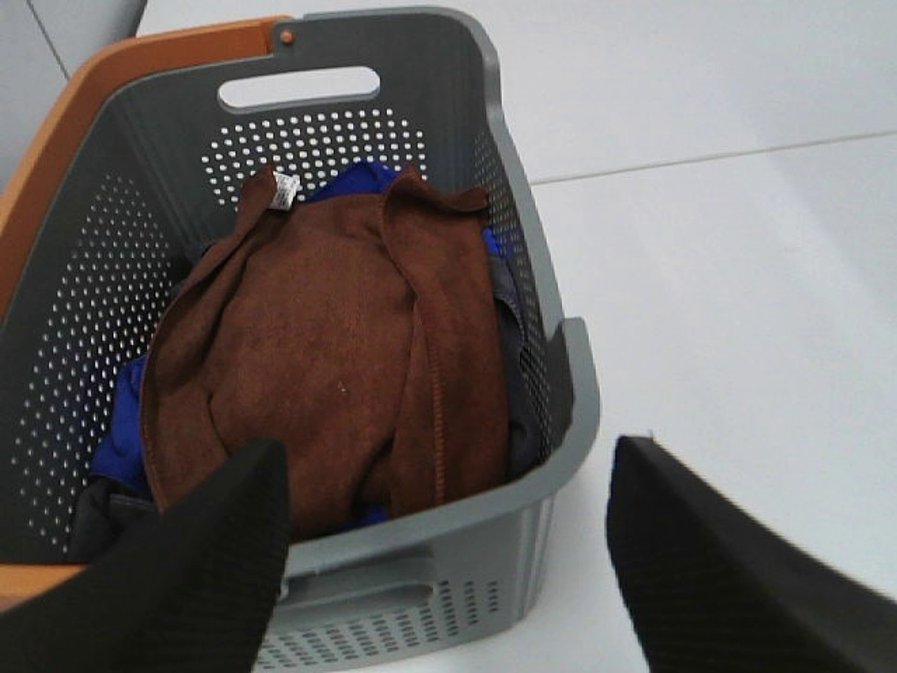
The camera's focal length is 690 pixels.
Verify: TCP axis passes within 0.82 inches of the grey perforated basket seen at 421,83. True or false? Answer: False
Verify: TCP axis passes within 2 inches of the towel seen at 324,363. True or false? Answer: False
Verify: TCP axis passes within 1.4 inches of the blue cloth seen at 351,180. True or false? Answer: False
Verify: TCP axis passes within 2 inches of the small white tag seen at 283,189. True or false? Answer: False
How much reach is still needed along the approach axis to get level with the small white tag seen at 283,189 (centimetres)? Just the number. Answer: 41.4
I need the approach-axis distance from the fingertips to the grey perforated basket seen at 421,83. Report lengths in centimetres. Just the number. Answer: 42.3
